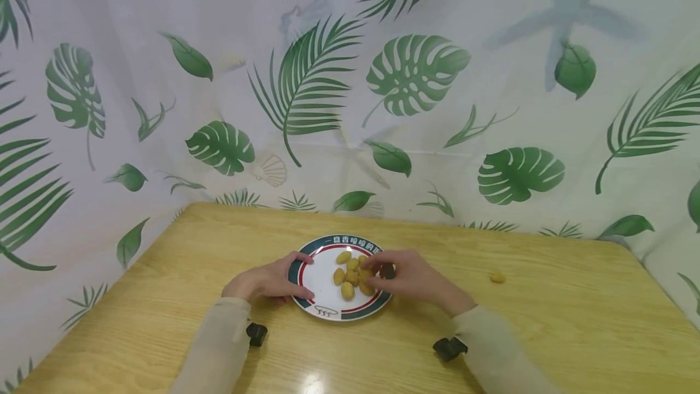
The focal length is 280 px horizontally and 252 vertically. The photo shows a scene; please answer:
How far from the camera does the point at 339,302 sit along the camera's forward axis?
486 millimetres

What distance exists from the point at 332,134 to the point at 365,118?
7.0 cm

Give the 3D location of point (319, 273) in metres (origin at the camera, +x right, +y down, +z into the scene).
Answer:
(-0.040, 0.162, 0.538)

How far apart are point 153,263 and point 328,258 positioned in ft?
1.160

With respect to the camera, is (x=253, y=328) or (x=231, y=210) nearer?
(x=253, y=328)

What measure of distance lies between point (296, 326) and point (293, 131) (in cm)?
37.8

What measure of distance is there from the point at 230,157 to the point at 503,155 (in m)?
0.540

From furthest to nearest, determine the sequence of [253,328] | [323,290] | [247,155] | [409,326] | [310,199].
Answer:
[310,199], [247,155], [323,290], [409,326], [253,328]

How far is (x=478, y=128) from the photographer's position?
48.4cm

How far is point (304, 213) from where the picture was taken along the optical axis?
2.260 ft

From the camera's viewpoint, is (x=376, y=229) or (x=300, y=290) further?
(x=376, y=229)

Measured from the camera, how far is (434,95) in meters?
0.458

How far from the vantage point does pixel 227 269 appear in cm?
56.3

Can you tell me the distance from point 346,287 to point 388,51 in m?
0.426

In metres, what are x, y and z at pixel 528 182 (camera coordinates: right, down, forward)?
(0.353, -0.028, 0.533)

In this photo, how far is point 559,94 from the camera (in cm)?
43.0

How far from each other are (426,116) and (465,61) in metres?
0.101

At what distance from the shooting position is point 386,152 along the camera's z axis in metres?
0.539

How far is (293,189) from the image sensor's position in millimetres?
650

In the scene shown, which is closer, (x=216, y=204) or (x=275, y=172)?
(x=275, y=172)

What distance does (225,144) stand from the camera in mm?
591

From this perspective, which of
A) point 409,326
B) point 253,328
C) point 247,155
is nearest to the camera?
point 253,328

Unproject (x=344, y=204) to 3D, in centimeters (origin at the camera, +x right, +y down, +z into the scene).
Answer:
(0.9, 2.2, 65.4)
